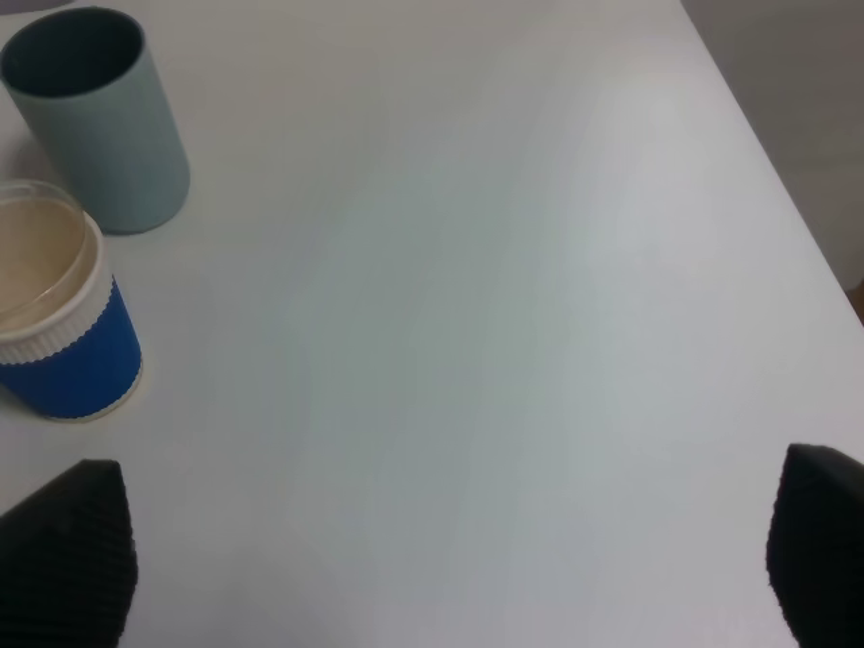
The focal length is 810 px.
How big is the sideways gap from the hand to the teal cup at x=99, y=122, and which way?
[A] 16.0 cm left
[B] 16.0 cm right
[A] 16.0 cm left
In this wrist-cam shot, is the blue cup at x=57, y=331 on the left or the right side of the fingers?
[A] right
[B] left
[B] left
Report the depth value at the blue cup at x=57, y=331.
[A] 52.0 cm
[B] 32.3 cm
[B] 32.3 cm
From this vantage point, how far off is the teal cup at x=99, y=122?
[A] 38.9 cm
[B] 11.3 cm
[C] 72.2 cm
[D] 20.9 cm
[A] 38.9 cm
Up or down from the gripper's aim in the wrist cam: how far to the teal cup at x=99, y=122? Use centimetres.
1.6 cm up
